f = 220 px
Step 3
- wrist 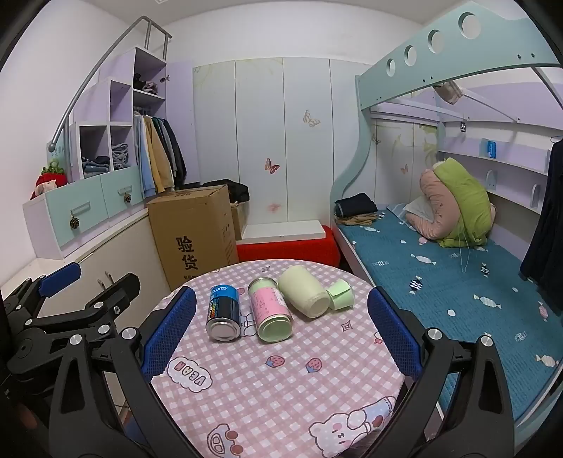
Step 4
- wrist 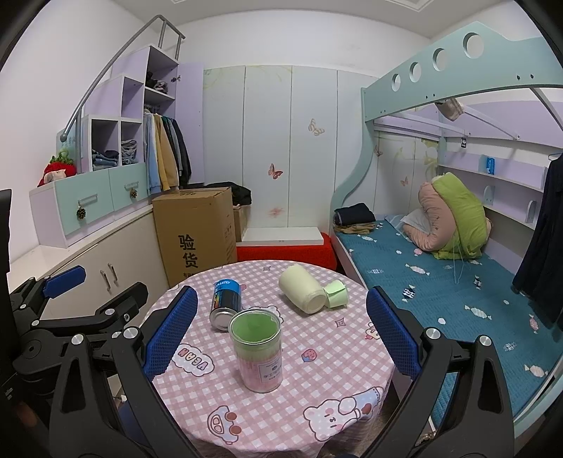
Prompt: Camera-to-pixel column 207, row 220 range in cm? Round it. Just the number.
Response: 116

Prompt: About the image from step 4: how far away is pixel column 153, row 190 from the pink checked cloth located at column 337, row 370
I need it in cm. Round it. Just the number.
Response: 141

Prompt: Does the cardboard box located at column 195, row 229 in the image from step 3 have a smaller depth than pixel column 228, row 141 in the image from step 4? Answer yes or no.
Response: yes

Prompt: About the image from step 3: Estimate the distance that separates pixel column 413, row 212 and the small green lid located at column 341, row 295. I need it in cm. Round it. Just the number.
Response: 141

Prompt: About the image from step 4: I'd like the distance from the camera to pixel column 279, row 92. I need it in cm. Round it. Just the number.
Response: 157

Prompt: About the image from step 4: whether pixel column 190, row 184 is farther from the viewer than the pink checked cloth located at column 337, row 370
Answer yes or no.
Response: yes

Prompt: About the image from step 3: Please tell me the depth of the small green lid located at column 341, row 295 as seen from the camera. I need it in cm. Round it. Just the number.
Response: 41

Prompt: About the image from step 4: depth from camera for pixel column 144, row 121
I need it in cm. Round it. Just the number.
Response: 111

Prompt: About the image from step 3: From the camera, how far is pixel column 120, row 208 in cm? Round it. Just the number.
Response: 99

